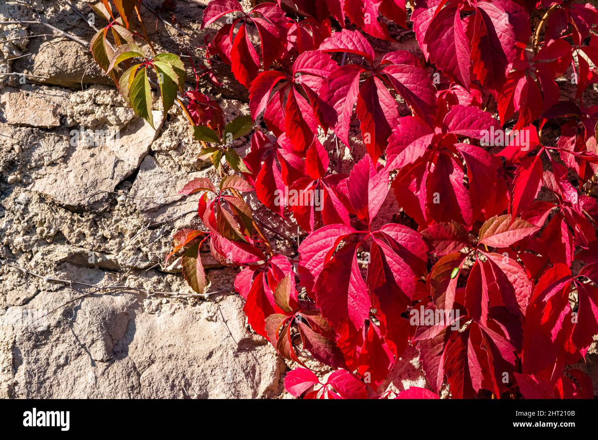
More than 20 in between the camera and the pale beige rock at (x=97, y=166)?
Yes.
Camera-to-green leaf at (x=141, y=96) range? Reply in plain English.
I'd say 33.4 in.
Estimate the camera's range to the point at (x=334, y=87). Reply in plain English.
About 30.4 in.
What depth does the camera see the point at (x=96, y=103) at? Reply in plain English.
The point at (x=96, y=103) sits about 37.7 in away.
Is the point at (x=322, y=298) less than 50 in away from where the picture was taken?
Yes.
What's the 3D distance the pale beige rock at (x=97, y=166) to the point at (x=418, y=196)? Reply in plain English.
They're about 19.0 in apart.
